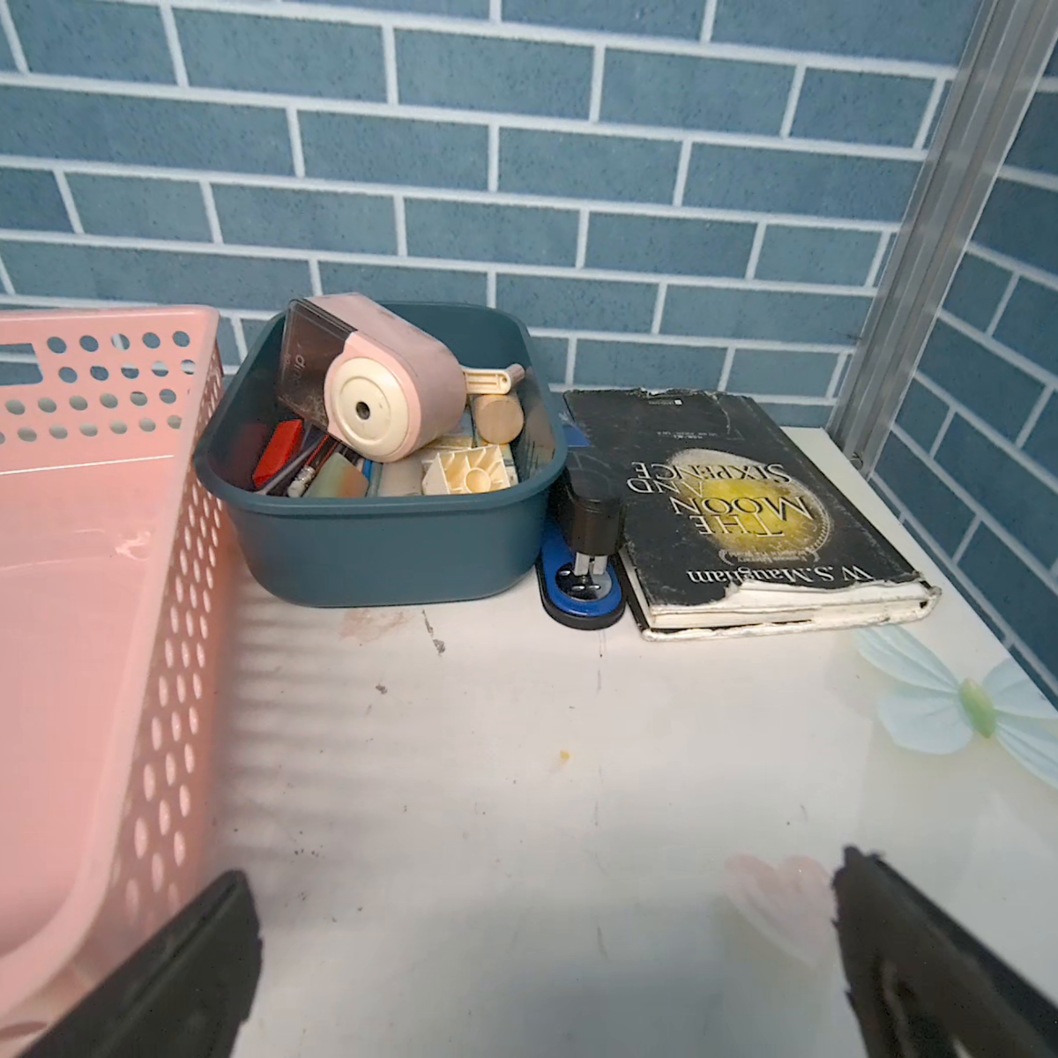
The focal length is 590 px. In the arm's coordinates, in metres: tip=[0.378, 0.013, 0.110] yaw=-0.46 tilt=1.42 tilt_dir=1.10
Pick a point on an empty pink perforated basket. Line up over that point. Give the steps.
Empty pink perforated basket: at (175, 551)
Where the gripper would land: below the image
Gap right in the image: about -0.113 m
Gap up in the image: about 0.101 m
Image right, in the arm's axes = (cos(yaw), sin(yaw)) = (cos(-0.46), sin(-0.46)) = (0.896, -0.444)
Image up, in the arm's axes = (-sin(yaw), cos(yaw)) = (0.444, 0.896)
Move = gap right * image right + gap up * image up = -0.113 * (0.896, -0.444) + 0.101 * (0.444, 0.896) = (-0.056, 0.141) m
New position = tip + move = (0.378, 0.013) + (-0.056, 0.141) = (0.322, 0.154) m
Length of the move = sqrt((-0.056)^2 + 0.141^2) = 0.152 m
Lined up already (within 0.02 m)? 0.152 >= 0.02, so no
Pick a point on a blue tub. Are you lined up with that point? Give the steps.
Blue tub: at (384, 551)
Where the gripper would land: below the image
Gap right in the image: about -0.063 m
Gap up in the image: about 0.163 m
Image right, in the arm's axes = (cos(yaw), sin(yaw)) = (cos(-0.46), sin(-0.46)) = (0.896, -0.444)
Image up, in the arm's axes = (-sin(yaw), cos(yaw)) = (0.444, 0.896)
Move = gap right * image right + gap up * image up = -0.063 * (0.896, -0.444) + 0.163 * (0.444, 0.896) = (0.016, 0.174) m
New position = tip + move = (0.378, 0.013) + (0.016, 0.174) = (0.394, 0.187) m
Length of the move = sqrt(0.016^2 + 0.174^2) = 0.175 m
Lined up (within 0.02 m)? 0.175 >= 0.02, so no
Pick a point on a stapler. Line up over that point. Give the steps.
Stapler: at (584, 578)
Where the gripper would land: below the image
Gap right in the image: about 0.030 m
Gap up in the image: about 0.183 m
Image right, in the arm's axes = (cos(yaw), sin(yaw)) = (cos(-0.46), sin(-0.46)) = (0.896, -0.444)
Image up, in the arm's axes = (-sin(yaw), cos(yaw)) = (0.444, 0.896)
Move = gap right * image right + gap up * image up = 0.030 * (0.896, -0.444) + 0.183 * (0.444, 0.896) = (0.108, 0.151) m
New position = tip + move = (0.378, 0.013) + (0.108, 0.151) = (0.486, 0.164) m
Length of the move = sqrt(0.108^2 + 0.151^2) = 0.186 m
Lined up already (within 0.02 m)? 0.186 >= 0.02, so no
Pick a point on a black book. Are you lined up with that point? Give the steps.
Black book: at (751, 513)
Where the gripper would land: below the image
Gap right in the image: about 0.130 m
Gap up in the image: about 0.242 m
Image right, in the arm's axes = (cos(yaw), sin(yaw)) = (cos(-0.46), sin(-0.46)) = (0.896, -0.444)
Image up, in the arm's axes = (-sin(yaw), cos(yaw)) = (0.444, 0.896)
Move = gap right * image right + gap up * image up = 0.130 * (0.896, -0.444) + 0.242 * (0.444, 0.896) = (0.224, 0.159) m
New position = tip + move = (0.378, 0.013) + (0.224, 0.159) = (0.602, 0.172) m
Length of the move = sqrt(0.224^2 + 0.159^2) = 0.275 m
Lined up (within 0.02 m)? 0.275 >= 0.02, so no
